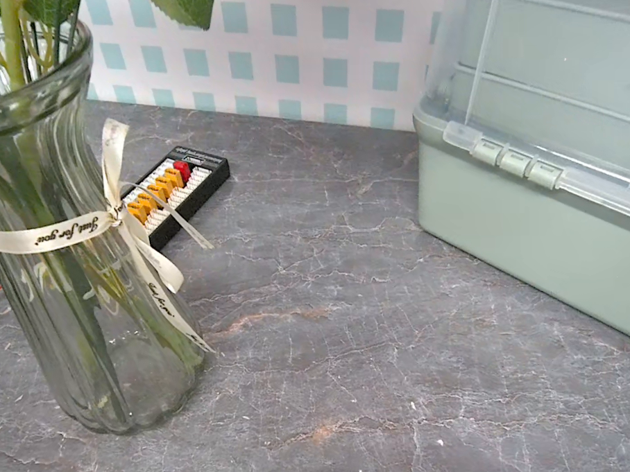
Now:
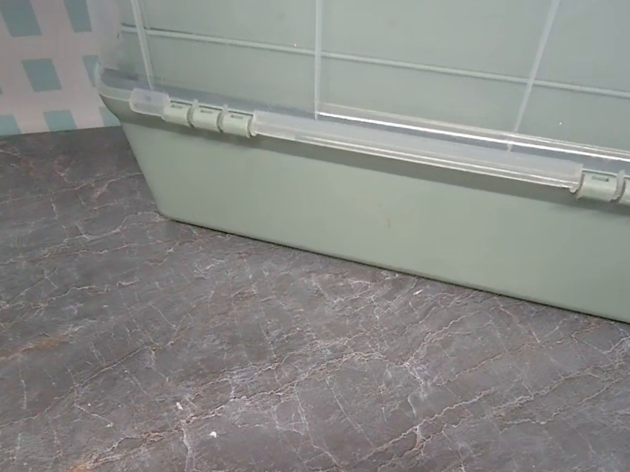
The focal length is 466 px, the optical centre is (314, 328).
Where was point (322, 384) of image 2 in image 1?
[550, 434]
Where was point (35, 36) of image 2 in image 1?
[341, 39]
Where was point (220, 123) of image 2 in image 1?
[527, 171]
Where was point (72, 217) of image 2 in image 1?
[341, 207]
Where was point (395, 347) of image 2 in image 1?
out of view
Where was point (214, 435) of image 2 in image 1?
[440, 443]
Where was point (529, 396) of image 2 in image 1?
out of view
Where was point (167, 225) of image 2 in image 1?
[420, 235]
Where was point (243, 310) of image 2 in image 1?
[482, 337]
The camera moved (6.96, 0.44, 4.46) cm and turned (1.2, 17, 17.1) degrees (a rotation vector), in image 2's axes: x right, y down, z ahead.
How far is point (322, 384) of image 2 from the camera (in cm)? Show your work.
Same point in image 1: (550, 434)
Lens distortion: small, but non-square pixels can throw off triangulation
Depth by eye ~ 30.1 cm
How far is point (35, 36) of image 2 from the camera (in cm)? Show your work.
Same point in image 1: (341, 39)
Lens distortion: small, but non-square pixels can throw off triangulation
Depth by eye ~ 47.4 cm
